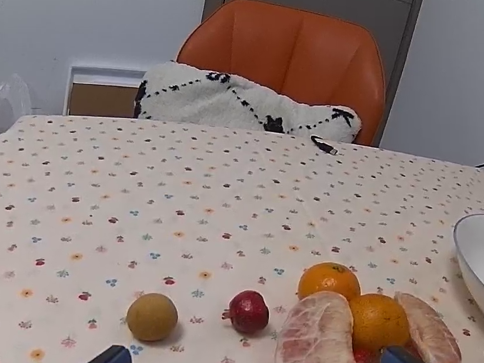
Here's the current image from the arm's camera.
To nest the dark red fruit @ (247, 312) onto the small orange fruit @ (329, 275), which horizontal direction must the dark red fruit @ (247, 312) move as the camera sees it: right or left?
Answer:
right
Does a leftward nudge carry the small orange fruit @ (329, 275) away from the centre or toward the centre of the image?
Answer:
toward the centre
